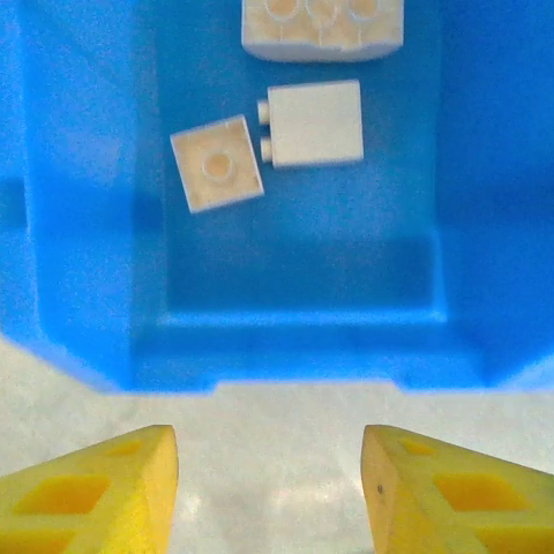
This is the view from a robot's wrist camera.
To reach the horizontal middle of the picture, the blue tray at <468, 259> must slide left.
Horizontally in the image, the blue tray at <468, 259> is, relative to the small cream plastic brick at <216, 158>, to the right.
